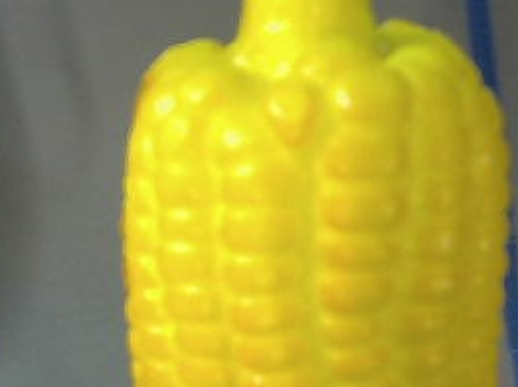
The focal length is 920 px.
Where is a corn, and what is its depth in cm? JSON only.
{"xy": [317, 212], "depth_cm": 9.3}
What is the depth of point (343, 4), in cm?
10.0
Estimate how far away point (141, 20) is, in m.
0.390
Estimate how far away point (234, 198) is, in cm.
9.4
